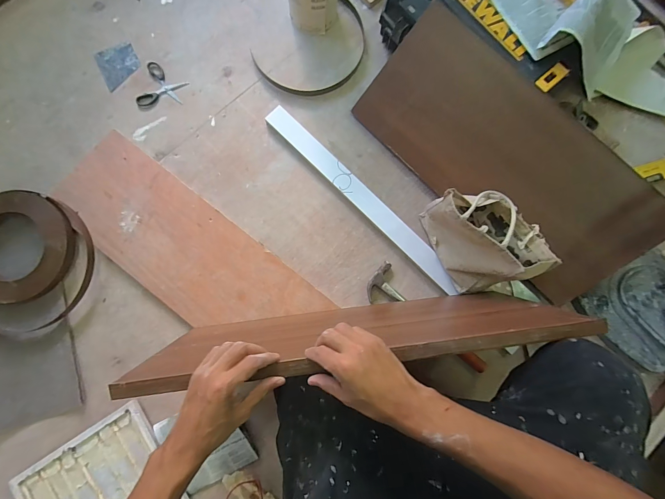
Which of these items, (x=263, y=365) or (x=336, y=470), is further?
(x=336, y=470)

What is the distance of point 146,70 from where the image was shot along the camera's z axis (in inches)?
32.08

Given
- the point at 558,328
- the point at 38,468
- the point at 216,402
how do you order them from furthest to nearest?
the point at 38,468 > the point at 558,328 > the point at 216,402

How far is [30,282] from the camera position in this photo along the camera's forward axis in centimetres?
70.4

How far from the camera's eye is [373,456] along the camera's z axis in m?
0.48

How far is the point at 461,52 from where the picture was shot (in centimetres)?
64.1

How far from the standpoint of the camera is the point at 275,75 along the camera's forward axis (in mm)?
823

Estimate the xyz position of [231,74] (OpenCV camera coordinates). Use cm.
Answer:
(-26.4, -46.0, 82.3)

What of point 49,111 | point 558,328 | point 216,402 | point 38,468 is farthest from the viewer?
point 49,111

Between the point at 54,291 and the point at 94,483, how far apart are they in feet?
1.39

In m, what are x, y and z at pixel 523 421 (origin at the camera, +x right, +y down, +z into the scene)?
(0.255, 0.230, 0.421)

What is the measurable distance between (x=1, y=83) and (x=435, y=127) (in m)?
1.09

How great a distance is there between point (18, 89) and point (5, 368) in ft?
2.23

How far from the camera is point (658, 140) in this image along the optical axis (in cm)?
85.3

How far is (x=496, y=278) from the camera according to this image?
2.195ft

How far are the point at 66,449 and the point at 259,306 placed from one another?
0.50 m

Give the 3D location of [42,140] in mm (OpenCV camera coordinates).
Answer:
(-708, -267, 764)

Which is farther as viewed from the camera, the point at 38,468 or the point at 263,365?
the point at 38,468

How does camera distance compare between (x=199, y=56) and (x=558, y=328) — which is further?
(x=199, y=56)

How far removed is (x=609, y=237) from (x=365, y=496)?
0.72 metres

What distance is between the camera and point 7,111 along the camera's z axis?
31.06 inches

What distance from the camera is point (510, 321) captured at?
21.43 inches

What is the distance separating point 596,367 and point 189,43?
1.08m
